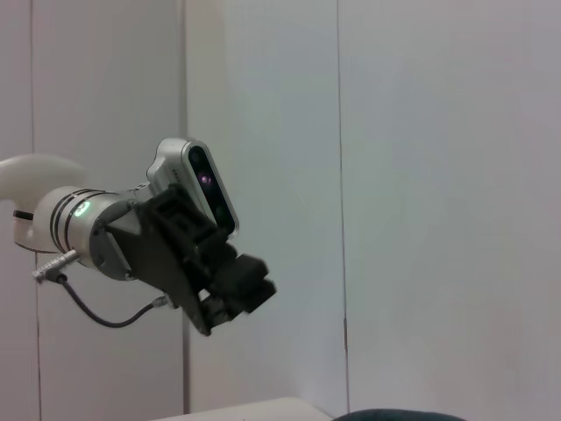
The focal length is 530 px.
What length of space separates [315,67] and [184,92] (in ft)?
2.417

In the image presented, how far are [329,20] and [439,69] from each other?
0.796 feet

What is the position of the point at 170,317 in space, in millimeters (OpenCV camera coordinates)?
(-311, 284, 1427)

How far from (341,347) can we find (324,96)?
1.146ft

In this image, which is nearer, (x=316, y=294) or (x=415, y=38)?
(x=415, y=38)

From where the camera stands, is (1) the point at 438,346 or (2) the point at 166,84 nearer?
(1) the point at 438,346

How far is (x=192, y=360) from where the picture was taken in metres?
1.375

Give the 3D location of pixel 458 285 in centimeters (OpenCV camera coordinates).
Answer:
(17.1, 7.3, 53.0)

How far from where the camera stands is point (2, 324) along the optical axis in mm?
1294

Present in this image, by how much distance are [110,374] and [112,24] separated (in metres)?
0.902

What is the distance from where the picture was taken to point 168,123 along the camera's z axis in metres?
1.415

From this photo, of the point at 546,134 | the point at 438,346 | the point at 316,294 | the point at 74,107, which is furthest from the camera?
the point at 74,107

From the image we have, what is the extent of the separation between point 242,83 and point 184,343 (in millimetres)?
760

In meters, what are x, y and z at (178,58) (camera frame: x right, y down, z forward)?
(-0.288, -0.411, 1.423)

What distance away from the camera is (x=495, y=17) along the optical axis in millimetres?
482

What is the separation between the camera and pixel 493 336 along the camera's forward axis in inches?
19.41

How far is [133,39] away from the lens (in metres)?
1.387

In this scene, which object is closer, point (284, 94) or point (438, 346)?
point (438, 346)

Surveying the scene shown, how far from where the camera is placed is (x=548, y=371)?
444 millimetres

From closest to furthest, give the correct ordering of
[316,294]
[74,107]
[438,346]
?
1. [438,346]
2. [316,294]
3. [74,107]

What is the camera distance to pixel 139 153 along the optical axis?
1.391m

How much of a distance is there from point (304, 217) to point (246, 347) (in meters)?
0.358

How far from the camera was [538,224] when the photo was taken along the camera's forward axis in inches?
17.59
